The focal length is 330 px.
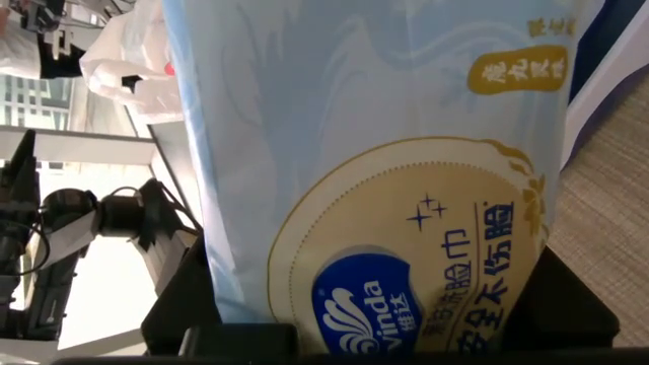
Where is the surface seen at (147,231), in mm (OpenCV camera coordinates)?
(-356, 100, 664)

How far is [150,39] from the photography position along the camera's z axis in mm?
248

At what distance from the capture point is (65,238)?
23.58 inches

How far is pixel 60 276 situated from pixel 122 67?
2.000 ft

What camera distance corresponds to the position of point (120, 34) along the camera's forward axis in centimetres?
26.0

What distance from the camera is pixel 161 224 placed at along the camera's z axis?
0.643m

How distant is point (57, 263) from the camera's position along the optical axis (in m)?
0.625

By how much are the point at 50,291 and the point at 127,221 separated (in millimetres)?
201

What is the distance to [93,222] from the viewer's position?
2.056 feet

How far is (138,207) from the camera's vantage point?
678 mm

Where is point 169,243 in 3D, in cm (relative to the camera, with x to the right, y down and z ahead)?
(-28.9, 11.6, 61.9)

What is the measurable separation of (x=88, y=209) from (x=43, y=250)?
0.098m

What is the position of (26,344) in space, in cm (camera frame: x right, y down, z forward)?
(-57.6, 31.4, 63.7)

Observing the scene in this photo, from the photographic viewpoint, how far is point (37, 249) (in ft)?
1.904

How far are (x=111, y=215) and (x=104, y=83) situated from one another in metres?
0.491

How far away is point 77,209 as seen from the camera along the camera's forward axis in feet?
1.987
